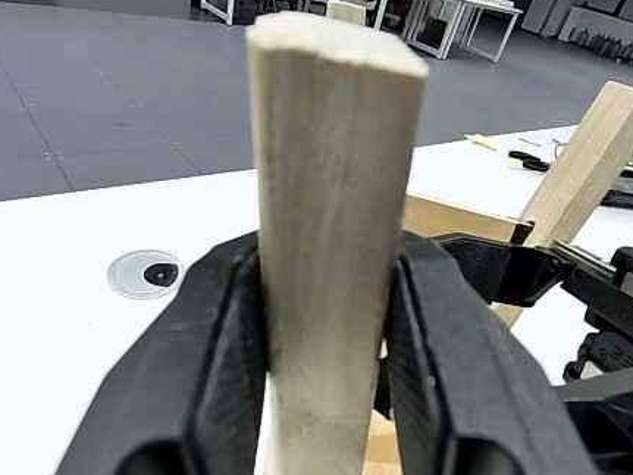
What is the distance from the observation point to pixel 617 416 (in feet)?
0.334

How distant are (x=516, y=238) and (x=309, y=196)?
0.489 ft

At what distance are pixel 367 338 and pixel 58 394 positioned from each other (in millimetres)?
267

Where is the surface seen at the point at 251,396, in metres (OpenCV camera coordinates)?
(-0.010, 0.026, 0.074)

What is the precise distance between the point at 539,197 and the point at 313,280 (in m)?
0.154

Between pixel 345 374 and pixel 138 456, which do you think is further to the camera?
pixel 345 374

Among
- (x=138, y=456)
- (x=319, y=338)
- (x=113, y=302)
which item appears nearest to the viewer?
(x=138, y=456)

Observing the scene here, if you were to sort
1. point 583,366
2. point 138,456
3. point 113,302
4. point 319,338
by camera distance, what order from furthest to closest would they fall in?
1. point 113,302
2. point 583,366
3. point 319,338
4. point 138,456

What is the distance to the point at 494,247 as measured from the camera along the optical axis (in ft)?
0.542

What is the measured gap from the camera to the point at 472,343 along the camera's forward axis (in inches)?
2.31

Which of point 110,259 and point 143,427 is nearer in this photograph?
point 143,427

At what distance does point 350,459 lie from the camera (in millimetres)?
95

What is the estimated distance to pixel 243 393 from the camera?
0.068 metres

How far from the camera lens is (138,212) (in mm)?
432

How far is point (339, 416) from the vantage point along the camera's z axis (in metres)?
0.088

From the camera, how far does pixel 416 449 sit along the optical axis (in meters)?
0.062

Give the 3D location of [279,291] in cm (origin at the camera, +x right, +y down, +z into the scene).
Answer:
(-0.6, 0.9, 7.3)

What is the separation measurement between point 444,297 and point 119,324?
1.008ft

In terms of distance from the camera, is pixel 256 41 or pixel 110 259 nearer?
pixel 256 41

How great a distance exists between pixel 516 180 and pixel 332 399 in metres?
0.699

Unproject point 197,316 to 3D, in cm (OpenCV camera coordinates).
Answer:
(-1.7, 1.1, 6.5)

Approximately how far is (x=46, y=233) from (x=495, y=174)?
0.605 metres

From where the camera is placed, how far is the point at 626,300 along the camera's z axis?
0.152 metres
